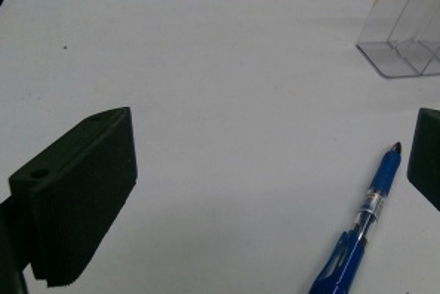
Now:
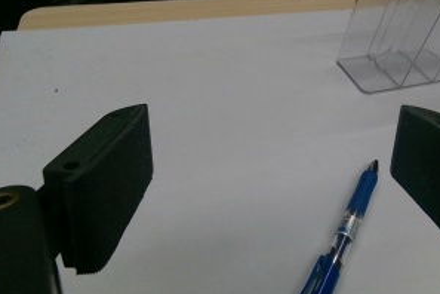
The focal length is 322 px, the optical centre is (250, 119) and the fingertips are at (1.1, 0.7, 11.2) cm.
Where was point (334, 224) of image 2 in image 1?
[356, 202]
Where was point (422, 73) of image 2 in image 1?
out of view
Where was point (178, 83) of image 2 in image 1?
[193, 53]
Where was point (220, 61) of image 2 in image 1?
[237, 35]
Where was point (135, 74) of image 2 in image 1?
[148, 40]
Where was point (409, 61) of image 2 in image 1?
[430, 52]
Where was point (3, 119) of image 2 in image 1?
[8, 71]
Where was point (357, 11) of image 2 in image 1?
out of view
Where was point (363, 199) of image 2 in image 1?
[387, 179]
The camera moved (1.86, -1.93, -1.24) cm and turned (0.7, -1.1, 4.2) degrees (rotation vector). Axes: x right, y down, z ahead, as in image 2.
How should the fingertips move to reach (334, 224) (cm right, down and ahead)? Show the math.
In image 1: (356, 202)
Lens distortion: small
Without the rotation = (356, 202) rotated by (-0.7, 1.1, -4.2) degrees = (369, 198)
Disparity in x = 369 - 334 = 35 px
Pixels from centre = 369 - 250 = 119 px
Depth = (focal length × move right - pixels from centre × move ahead) / disparity = (322 × 1.86 - 119 × (-1.24)) / 35 = (598.92 - (-147.56)) / 35 = 746.48 / 35 = 21.3 cm
Right of the camera = (x - centre x) × depth / focal length = (334 - 250) × 21.3 / 322 = 5.6 cm
Down from the camera = (y - centre y) × depth / focal length = (224 - 119) × 21.3 / 322 = 6.9 cm
Offset = (right, down, depth) - fingertips = (5.6, 6.9, 21.3) - (1.1, 0.7, 11.2) = (4.5, 6.2, 10.1) cm
Is that point where the fingertips would close? no
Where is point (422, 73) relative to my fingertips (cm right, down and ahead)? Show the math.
In image 1: out of view, so can't triangulate
Depth ≈ 31.8 cm
Right of the camera ≈ 17.2 cm
Down from the camera ≈ -4.6 cm
Offset = (right, down, depth) - fingertips = (17.2, -4.6, 31.8) - (1.1, 0.7, 11.2) = (16.1, -5.3, 20.6) cm
Is that point where the fingertips would close? no
